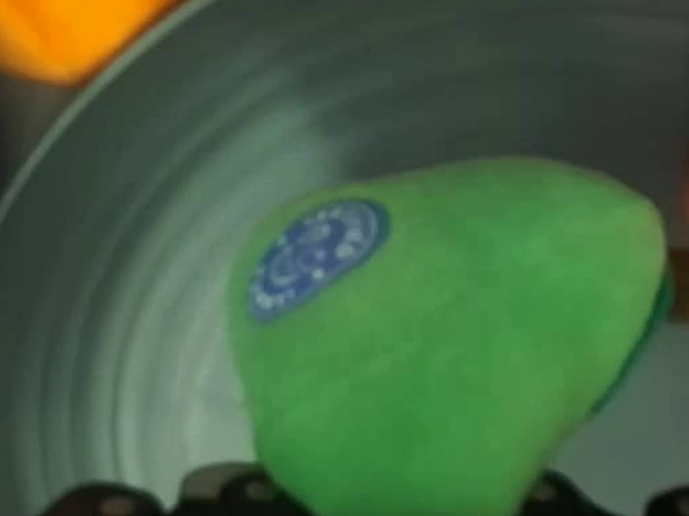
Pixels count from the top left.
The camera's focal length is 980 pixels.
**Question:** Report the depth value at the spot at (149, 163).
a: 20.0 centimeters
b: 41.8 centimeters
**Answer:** a

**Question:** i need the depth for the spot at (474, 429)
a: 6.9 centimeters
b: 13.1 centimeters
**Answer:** b

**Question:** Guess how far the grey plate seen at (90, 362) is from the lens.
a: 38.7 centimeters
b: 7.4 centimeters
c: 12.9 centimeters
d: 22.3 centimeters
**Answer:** d

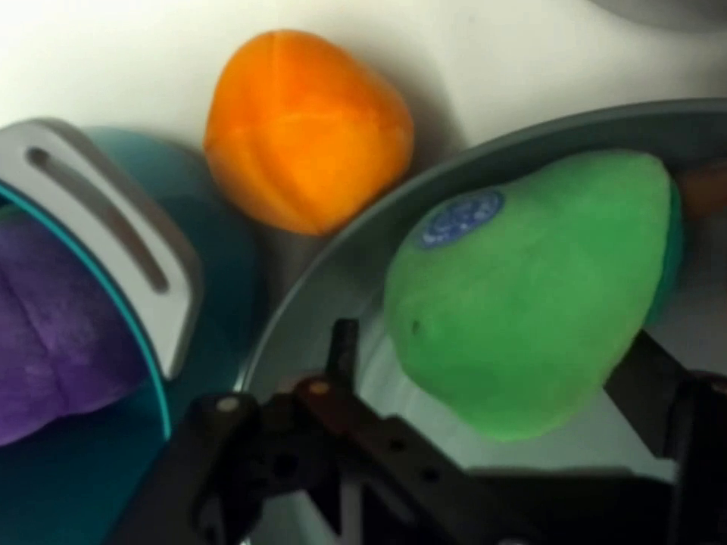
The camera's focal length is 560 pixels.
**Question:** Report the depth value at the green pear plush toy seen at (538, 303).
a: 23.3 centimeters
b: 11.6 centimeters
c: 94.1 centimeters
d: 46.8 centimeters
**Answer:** b

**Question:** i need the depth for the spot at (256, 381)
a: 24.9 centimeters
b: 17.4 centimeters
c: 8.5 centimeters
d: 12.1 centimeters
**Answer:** b

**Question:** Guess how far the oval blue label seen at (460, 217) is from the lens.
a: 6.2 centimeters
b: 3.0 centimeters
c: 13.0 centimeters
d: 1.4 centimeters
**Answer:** c

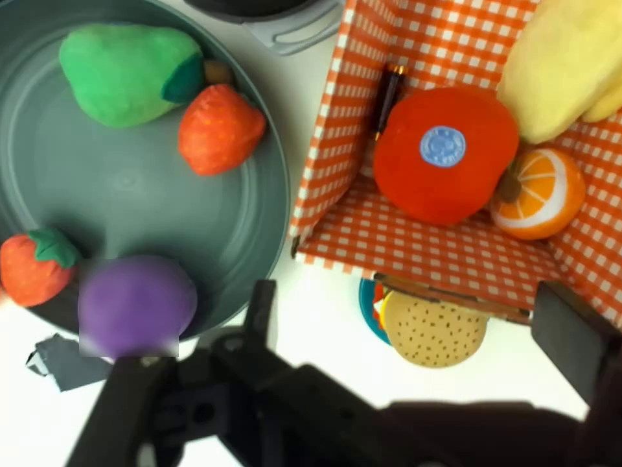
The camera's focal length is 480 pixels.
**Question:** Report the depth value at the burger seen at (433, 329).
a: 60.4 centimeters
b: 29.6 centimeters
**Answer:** b

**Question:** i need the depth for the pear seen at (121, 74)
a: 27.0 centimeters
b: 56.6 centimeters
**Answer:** a

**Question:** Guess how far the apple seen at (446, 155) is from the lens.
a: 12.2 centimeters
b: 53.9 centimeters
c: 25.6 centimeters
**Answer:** c

